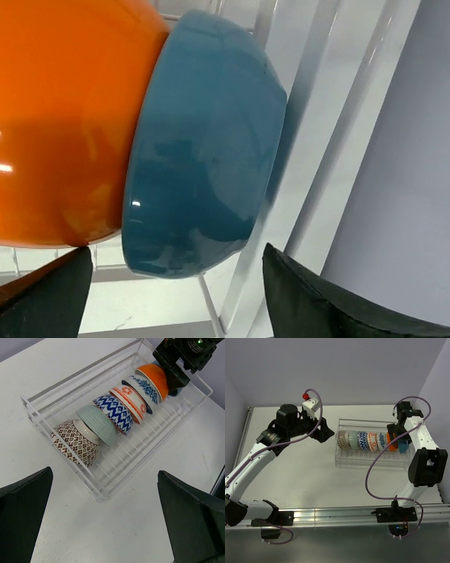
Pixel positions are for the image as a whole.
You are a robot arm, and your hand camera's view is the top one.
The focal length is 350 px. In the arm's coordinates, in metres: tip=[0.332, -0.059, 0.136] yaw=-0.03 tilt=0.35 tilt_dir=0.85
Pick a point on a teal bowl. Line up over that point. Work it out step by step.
Teal bowl: at (199, 151)
Going straight down, the gripper lands at: (142, 138)
Offset right in the picture ≈ 0.004 m
Offset up in the picture ≈ 0.057 m (as if seen from straight overhead; perspective puts the point's pixel below the landing spot)
Picture right, in the arm's axes = (cos(yaw), sin(yaw)) = (cos(-0.03), sin(-0.03)) = (1.000, -0.030)
Picture up, in the arm's axes = (-sin(yaw), cos(yaw)) = (0.030, 1.000)
Move = offset right × picture right + offset up × picture up = 0.004 × (1.000, -0.030) + 0.057 × (0.030, 1.000) = (0.006, 0.057) m
New position = tip + move = (0.332, -0.059) + (0.006, 0.057) = (0.338, -0.002) m
Distance to move = √(0.006² + 0.057²) = 0.057 m
Already lined up (within 0.02 m)? 0.057 ≥ 0.02, so no
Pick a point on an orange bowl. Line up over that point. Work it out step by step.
Orange bowl: at (39, 125)
Going straight down, the gripper lands at: (142, 138)
Offset right in the picture ≈ -0.038 m
Offset up in the picture ≈ 0.067 m
Picture right, in the arm's axes = (cos(yaw), sin(yaw)) = (cos(-0.03), sin(-0.03)) = (1.000, -0.030)
Picture up, in the arm's axes = (-sin(yaw), cos(yaw)) = (0.030, 1.000)
Move = offset right × picture right + offset up × picture up = -0.038 × (1.000, -0.030) + 0.067 × (0.030, 1.000) = (-0.036, 0.068) m
New position = tip + move = (0.332, -0.059) + (-0.036, 0.068) = (0.296, 0.009) m
Distance to move = √((-0.036)² + 0.068²) = 0.077 m
Already lined up (within 0.02 m)? 0.077 ≥ 0.02, so no
